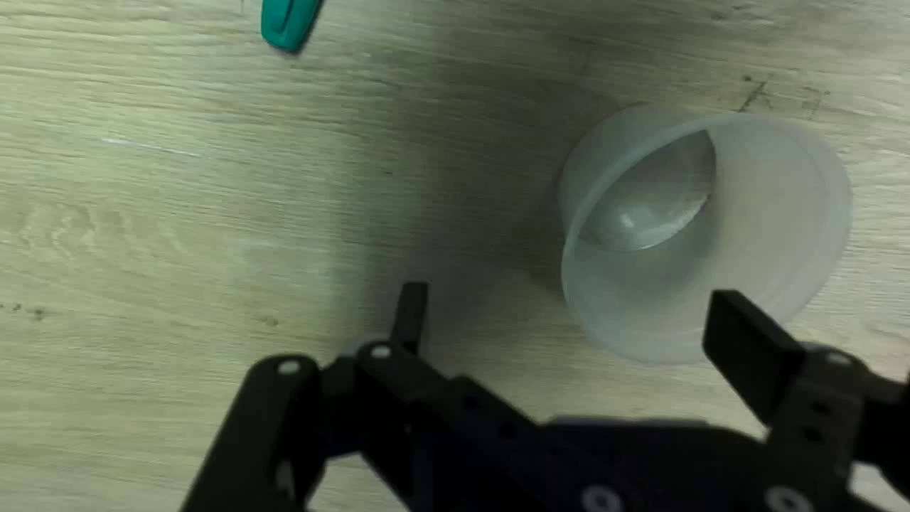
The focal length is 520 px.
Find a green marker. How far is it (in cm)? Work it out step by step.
Location: (282, 33)
Edge pixels: (261, 25), (311, 25)
Apparent size = 311 - 261 = 50 px
True size ≈ 2.0 cm
Distance = focal length × true size / apparent size = 520 × 2.0 / 50 = 20.8 cm
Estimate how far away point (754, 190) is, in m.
0.25
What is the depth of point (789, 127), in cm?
21.7
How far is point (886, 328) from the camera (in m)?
0.34
